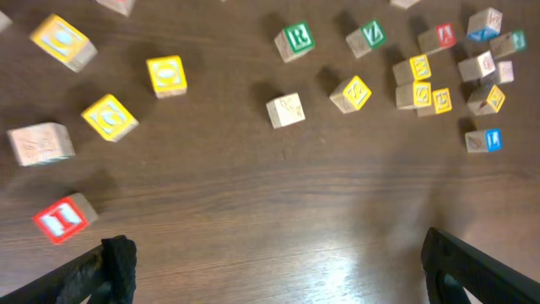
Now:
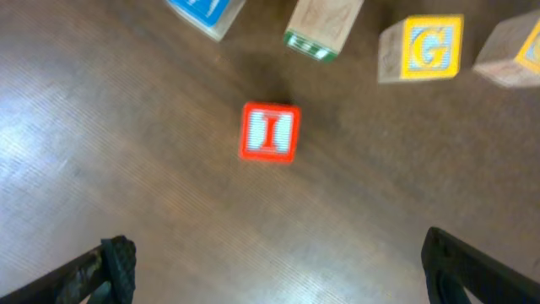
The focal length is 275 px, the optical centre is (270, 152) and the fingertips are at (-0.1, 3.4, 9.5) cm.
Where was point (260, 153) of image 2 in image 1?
[66, 233]
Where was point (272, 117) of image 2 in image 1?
[55, 212]
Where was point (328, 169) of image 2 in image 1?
[129, 204]
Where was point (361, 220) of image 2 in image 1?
[183, 210]
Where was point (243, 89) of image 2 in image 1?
[38, 206]
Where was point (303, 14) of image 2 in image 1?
[25, 152]
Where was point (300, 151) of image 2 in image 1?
[104, 209]
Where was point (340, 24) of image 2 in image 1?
[51, 144]
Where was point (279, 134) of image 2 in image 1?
[68, 216]
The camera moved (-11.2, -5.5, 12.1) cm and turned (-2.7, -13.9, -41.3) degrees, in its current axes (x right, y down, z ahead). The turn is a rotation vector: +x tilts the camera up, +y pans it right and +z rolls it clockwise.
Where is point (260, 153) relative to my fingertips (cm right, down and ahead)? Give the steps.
Same point in image 1: (66, 233)
Lens distortion: small
With the camera's turn undone = (66, 233) rotated by (2.7, 13.9, 41.3) degrees = (153, 98)
Parallax in x = 153 − 260 = -107 px
Pixels from centre = 153 − 270 = -117 px
Depth = (focal length × move right − pixels from centre × move ahead) / parallax = (275 × (-11.2) − (-117) × 12.1) / (-107) = (-3080 − (-1415.7)) / (-107) = -1664.3 / (-107) = 15.6 cm
Right of the camera = (x − centre x) × depth / focal length = (260 − 270) × 15.6 / 275 = -0.6 cm
Down from the camera = (y − centre y) × depth / focal length = (153 − 152) × 15.6 / 275 = 0.1 cm
Offset = (right, down, depth) − fingertips = (-0.6, 0.1, 15.6) − (-0.1, 3.4, 9.5) = (-0.5, -3.3, 6.1) cm
Between the fingers? no
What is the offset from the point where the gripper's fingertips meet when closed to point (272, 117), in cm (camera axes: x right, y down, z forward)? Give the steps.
Same point in image 1: (55, 212)
Lens distortion: small
With the camera's turn undone = (55, 212) rotated by (2.7, 13.9, 41.3) degrees = (158, 78)
Parallax in x = 158 − 272 = -114 px
Pixels from centre = 158 − 270 = -112 px
Depth = (focal length × move right − pixels from centre × move ahead) / parallax = (275 × (-11.2) − (-112) × 12.1) / (-114) = (-3080 − (-1355.2)) / (-114) = -1724.8 / (-114) = 15.1 cm
Right of the camera = (x − centre x) × depth / focal length = (272 − 270) × 15.1 / 275 = 0.1 cm
Down from the camera = (y − centre y) × depth / focal length = (117 − 152) × 15.1 / 275 = -1.9 cm
Offset = (right, down, depth) − fingertips = (0.1, -1.9, 15.1) − (-0.1, 3.4, 9.5) = (0.2, -5.3, 5.6) cm
Between the fingers? no
